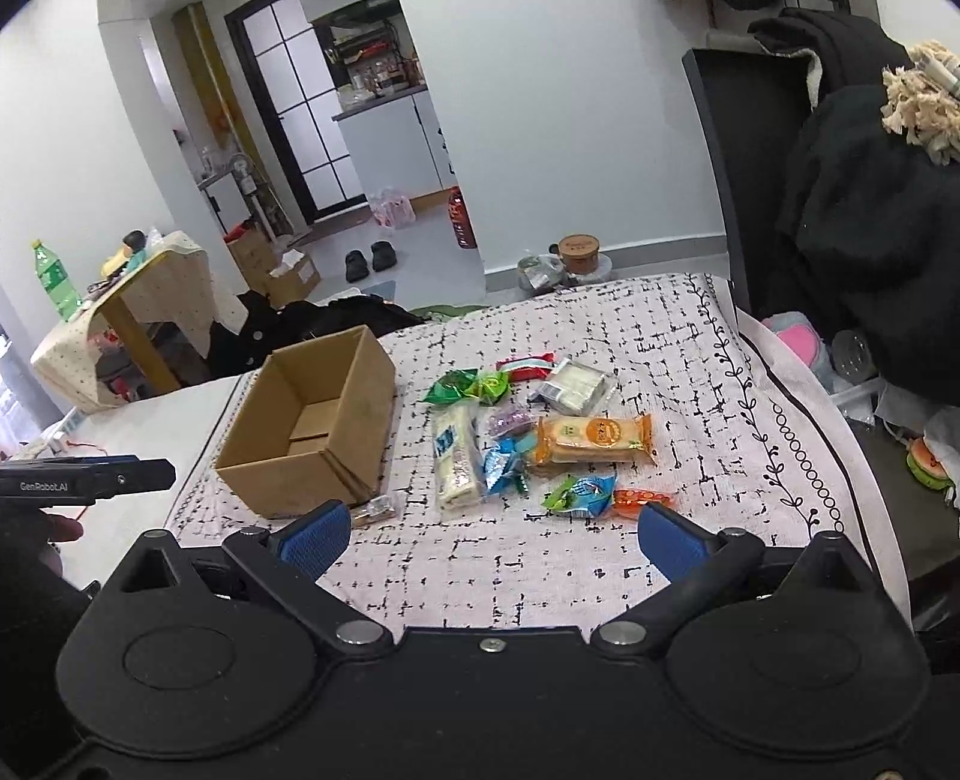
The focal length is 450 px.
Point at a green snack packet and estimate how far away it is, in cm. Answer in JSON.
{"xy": [451, 386], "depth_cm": 49.4}
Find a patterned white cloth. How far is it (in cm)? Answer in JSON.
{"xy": [755, 448], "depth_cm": 33.3}
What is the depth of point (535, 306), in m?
0.59
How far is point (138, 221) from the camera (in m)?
1.31
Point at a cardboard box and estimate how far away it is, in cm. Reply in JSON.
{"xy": [321, 461], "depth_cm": 37.9}
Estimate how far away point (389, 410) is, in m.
0.51
